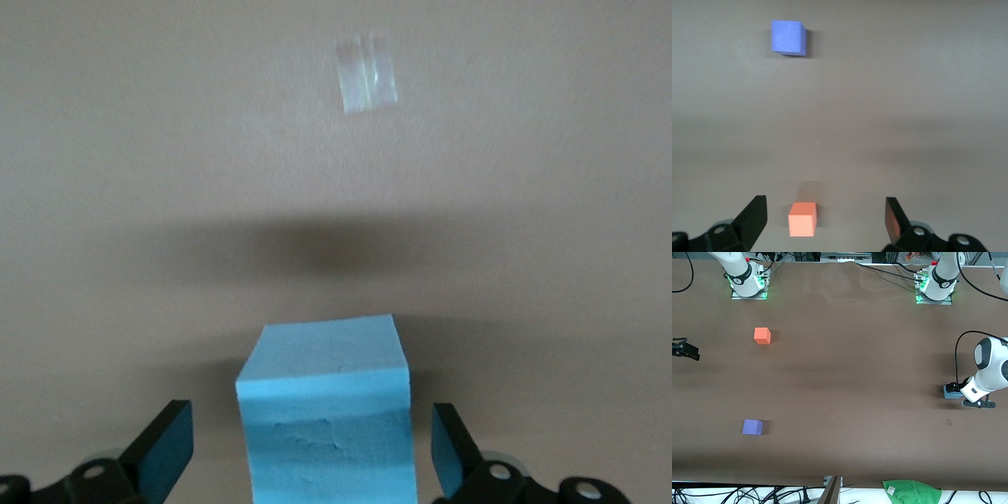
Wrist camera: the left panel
gripper lateral delta to the blue block at (326,421) = 6 mm right
measured depth of the blue block at (326,421) = 139 mm
